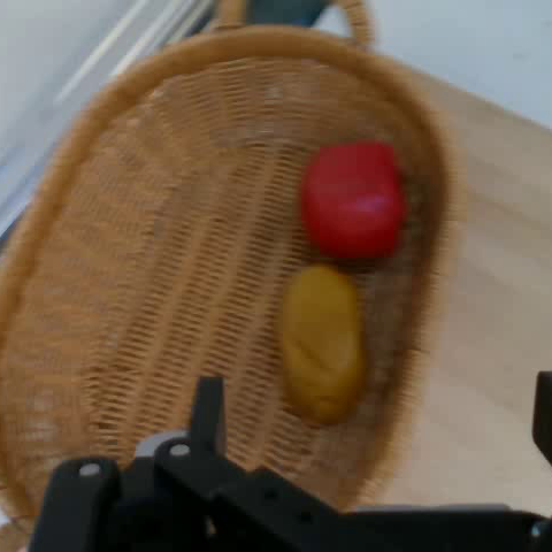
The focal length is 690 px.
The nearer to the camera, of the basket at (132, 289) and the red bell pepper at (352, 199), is the red bell pepper.
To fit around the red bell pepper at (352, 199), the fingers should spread 2.5 in.
